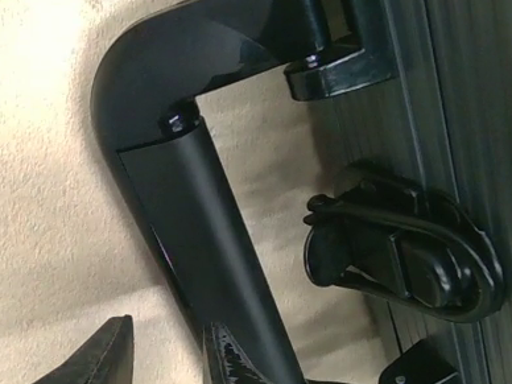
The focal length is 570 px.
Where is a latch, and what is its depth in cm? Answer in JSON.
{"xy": [396, 244], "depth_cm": 12.8}
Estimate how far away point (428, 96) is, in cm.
11.0
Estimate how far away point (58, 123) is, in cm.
14.4
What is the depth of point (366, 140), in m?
0.138
